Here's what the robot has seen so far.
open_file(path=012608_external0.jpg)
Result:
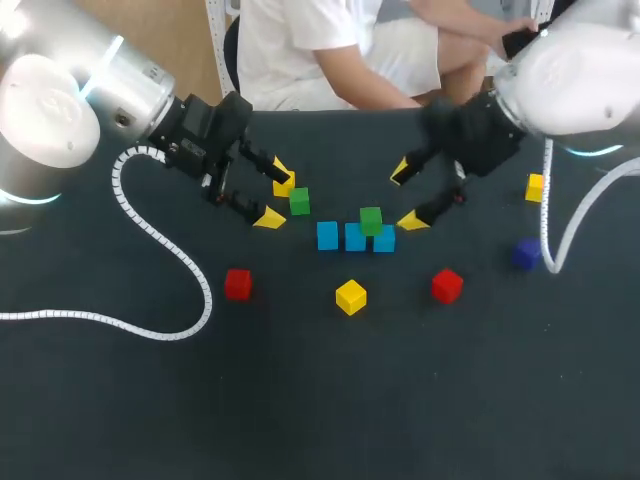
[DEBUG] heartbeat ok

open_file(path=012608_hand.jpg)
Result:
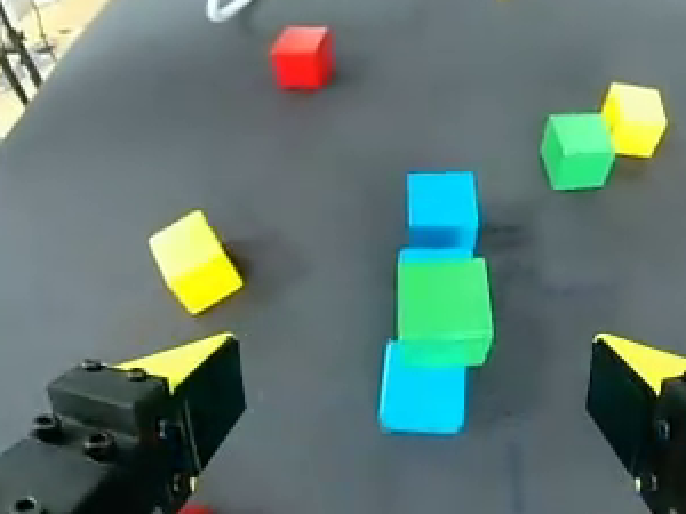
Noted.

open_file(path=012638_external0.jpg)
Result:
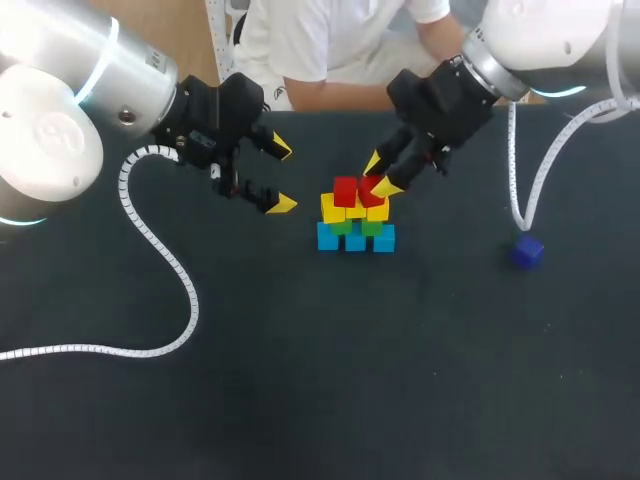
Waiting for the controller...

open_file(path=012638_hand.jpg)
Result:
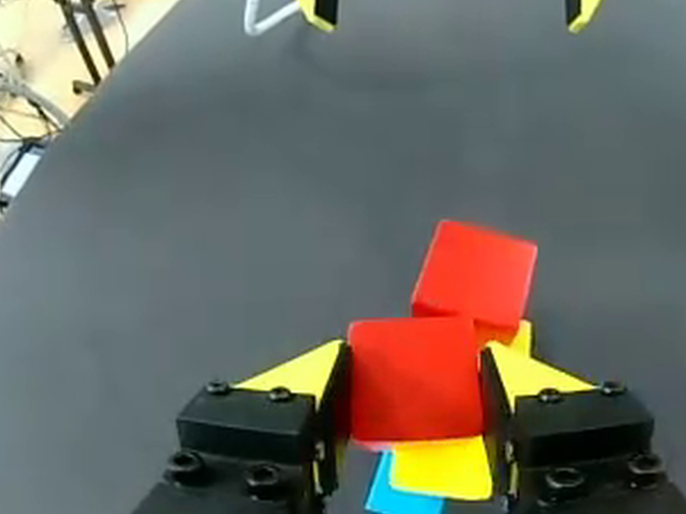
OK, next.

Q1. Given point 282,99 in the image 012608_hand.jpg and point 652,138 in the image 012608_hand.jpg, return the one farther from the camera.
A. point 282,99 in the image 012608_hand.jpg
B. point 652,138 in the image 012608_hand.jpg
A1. A

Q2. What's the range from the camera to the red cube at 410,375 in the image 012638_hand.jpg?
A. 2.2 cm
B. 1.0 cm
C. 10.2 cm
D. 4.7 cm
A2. C

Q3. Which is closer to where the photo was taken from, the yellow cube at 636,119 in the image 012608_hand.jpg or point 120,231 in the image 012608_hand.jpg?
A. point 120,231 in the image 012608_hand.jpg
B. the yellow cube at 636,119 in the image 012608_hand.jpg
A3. B

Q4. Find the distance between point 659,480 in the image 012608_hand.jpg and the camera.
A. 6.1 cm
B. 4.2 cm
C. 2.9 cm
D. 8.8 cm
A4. A

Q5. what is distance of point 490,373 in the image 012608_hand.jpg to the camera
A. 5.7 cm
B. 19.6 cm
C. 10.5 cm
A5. B

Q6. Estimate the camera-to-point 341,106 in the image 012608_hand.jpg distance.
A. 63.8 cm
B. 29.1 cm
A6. B

